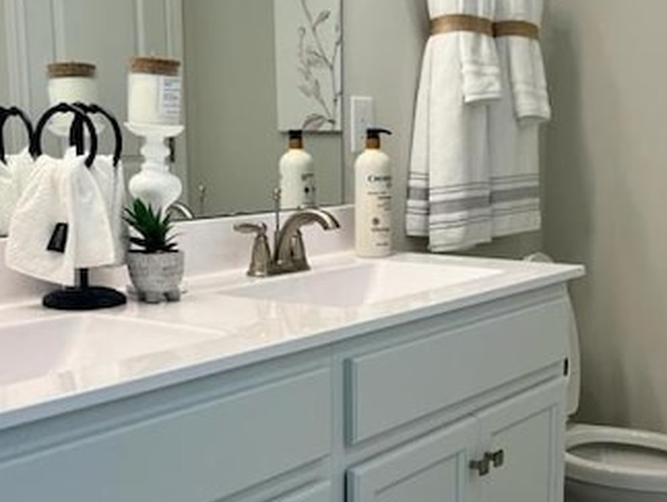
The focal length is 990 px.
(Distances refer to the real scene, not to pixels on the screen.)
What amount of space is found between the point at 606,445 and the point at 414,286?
0.91 metres

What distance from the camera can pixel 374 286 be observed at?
2.14 meters

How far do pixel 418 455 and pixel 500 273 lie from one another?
482mm

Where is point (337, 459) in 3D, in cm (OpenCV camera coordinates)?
(1, 30, 143)

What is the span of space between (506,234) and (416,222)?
33cm

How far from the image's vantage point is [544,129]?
301 cm

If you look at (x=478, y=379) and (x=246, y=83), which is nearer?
(x=478, y=379)

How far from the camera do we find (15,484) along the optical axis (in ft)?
3.22

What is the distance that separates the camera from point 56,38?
169 centimetres

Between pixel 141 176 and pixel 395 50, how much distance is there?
33.9 inches

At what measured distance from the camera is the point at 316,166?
2.24m

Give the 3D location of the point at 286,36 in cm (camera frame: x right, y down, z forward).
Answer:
(-10, -46, 217)

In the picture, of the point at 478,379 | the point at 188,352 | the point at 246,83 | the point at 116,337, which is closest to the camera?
the point at 188,352

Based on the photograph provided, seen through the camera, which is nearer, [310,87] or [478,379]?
[478,379]

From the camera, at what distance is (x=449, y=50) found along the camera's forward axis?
2.34 meters

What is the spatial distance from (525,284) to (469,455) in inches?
13.5

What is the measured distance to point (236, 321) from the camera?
4.75ft

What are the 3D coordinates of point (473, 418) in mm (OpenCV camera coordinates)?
(247, 295, 1730)

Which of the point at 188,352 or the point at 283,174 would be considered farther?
the point at 283,174

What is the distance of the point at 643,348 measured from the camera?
2.91m

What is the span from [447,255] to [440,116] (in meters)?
0.34

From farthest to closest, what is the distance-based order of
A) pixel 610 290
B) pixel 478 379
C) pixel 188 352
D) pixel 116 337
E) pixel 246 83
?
pixel 610 290 > pixel 246 83 > pixel 478 379 > pixel 116 337 > pixel 188 352

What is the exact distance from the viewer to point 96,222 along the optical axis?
155 cm
